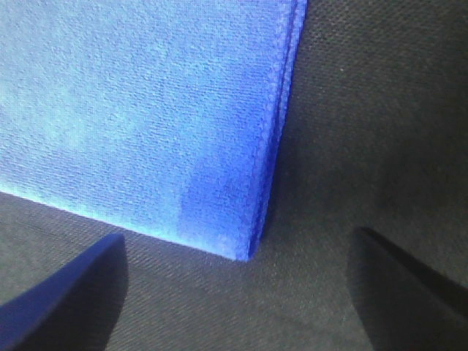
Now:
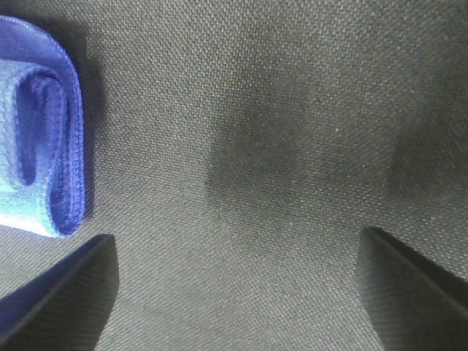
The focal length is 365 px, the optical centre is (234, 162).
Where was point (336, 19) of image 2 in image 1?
out of view
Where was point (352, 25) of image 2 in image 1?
out of view
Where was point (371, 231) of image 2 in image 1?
on the gripper
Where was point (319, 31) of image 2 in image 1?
out of view
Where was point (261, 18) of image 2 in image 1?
out of view
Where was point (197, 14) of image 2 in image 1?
out of view
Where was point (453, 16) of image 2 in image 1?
out of view
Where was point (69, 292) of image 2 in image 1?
on the gripper
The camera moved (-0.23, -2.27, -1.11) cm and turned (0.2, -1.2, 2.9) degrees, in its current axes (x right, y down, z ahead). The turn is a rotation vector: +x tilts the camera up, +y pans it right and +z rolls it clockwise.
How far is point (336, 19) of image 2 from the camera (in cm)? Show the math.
In image 1: out of view, so can't triangulate
Depth by eye ~ 14.0 cm
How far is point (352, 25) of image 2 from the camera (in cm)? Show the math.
In image 1: out of view, so can't triangulate
Depth by eye ~ 13.9 cm
